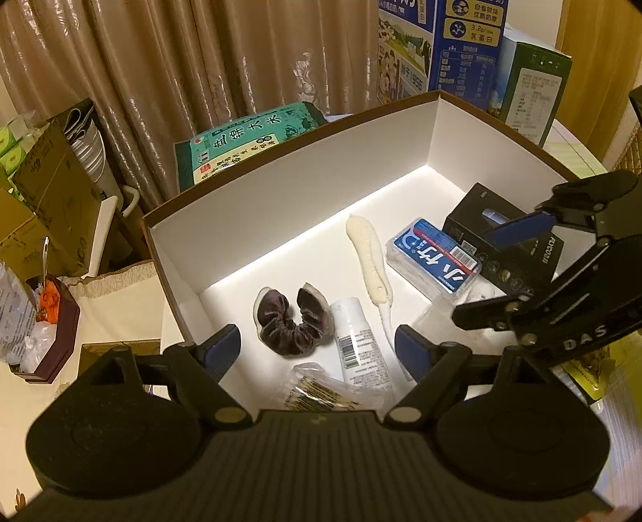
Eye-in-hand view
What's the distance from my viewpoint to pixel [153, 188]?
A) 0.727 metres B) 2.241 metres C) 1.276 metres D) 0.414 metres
C) 1.276 metres
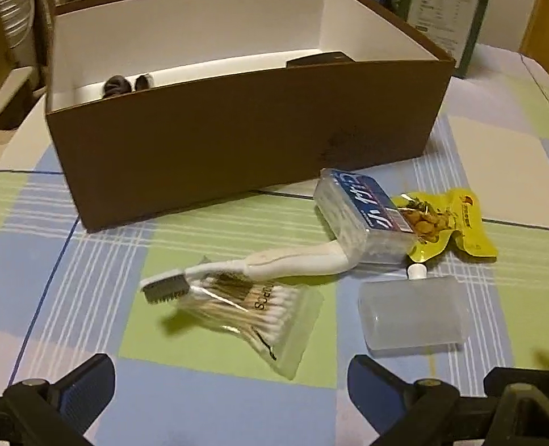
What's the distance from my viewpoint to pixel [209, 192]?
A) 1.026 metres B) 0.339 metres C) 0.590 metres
B) 0.339 metres
